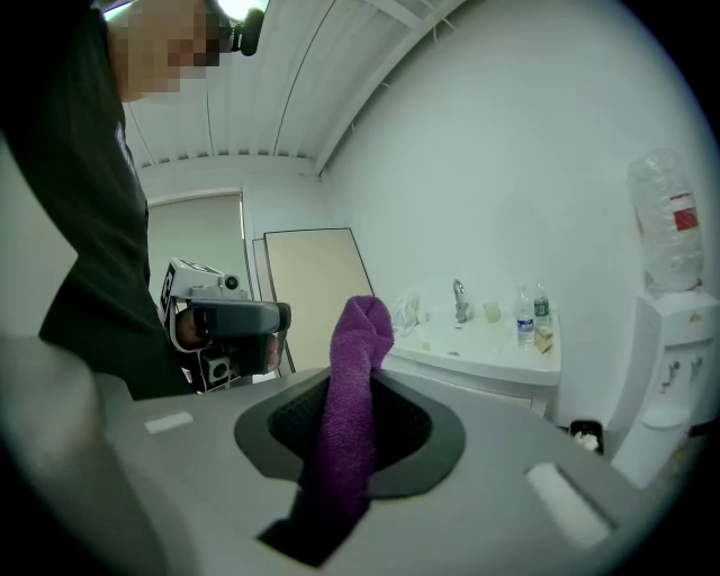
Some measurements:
Does the point at (371, 136) lie farther from the camera than the point at (321, 222)?
no
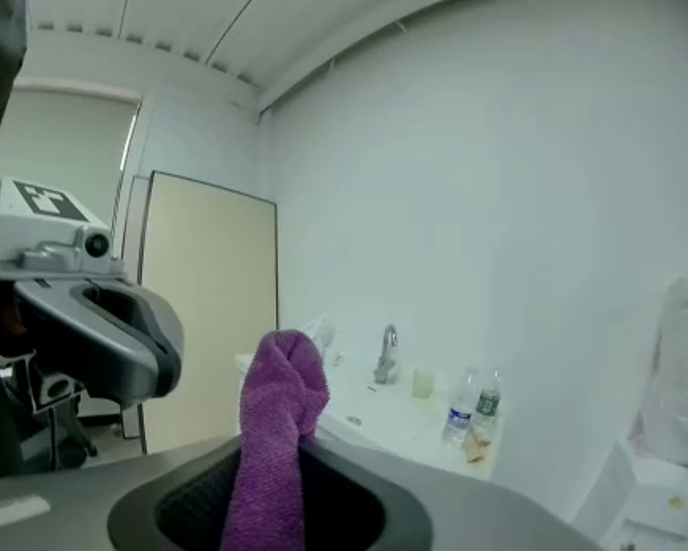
Does the point at (276, 123) lie farther from the camera than the point at (210, 311)?
yes
